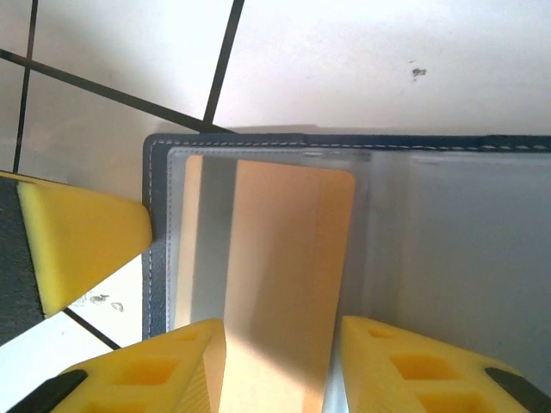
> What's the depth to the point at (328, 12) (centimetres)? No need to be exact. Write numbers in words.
Nine centimetres
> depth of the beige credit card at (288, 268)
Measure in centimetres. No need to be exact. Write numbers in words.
Ten centimetres
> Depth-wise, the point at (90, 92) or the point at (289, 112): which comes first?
The point at (289, 112)
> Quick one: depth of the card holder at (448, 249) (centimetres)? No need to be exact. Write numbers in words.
Nine centimetres
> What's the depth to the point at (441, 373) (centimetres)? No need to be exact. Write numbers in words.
Seven centimetres
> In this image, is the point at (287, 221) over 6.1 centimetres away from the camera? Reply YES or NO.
YES
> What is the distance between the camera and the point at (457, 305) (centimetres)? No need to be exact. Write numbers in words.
Nine centimetres
